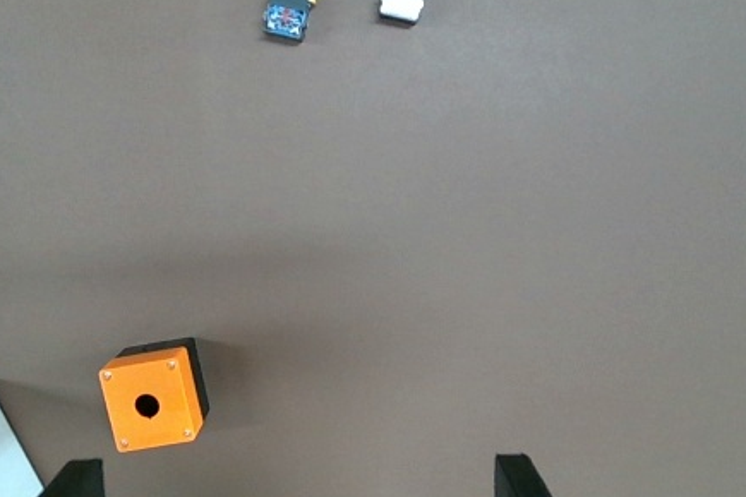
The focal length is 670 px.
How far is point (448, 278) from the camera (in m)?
0.63
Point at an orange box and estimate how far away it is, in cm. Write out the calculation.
Position in the image: (155, 391)
Opposite edges: (107, 406), (202, 384)
Span in pixels = sqrt((202 - 107)^2 + (406 - 384)^2) = 98 px
Actual span: about 8.4 cm
Depth = focal length * actual span / span in pixels = 670 * 8.4 / 98 = 57.4 cm
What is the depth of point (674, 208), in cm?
61.3
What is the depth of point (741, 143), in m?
0.60
